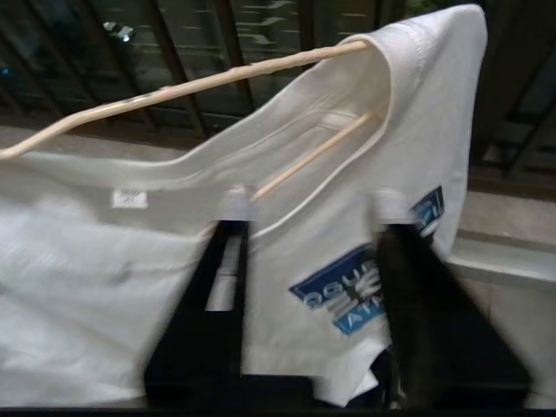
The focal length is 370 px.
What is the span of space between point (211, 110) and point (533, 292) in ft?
2.796

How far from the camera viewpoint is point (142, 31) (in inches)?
26.48

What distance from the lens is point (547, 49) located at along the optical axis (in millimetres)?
515

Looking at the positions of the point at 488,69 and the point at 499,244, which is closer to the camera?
the point at 488,69

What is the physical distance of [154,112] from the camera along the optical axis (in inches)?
33.97

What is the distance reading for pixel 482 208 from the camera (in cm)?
72.0

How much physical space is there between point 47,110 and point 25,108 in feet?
0.214

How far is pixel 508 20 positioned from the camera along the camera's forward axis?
0.485m

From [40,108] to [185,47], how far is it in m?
0.536

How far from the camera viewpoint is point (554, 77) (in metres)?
0.551

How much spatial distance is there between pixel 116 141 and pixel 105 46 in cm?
28.5

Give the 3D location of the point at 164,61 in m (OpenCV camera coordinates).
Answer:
(-0.219, -0.283, 0.720)

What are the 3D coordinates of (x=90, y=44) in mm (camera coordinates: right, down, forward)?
(-367, -319, 728)

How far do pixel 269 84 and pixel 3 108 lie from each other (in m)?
0.782

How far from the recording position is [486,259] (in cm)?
84.6

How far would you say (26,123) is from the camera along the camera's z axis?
39.01 inches

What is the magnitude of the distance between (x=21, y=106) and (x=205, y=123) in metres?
0.525

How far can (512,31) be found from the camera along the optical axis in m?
0.499

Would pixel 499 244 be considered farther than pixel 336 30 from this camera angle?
Yes

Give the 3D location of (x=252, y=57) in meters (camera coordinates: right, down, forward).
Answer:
(-0.046, -0.268, 0.665)
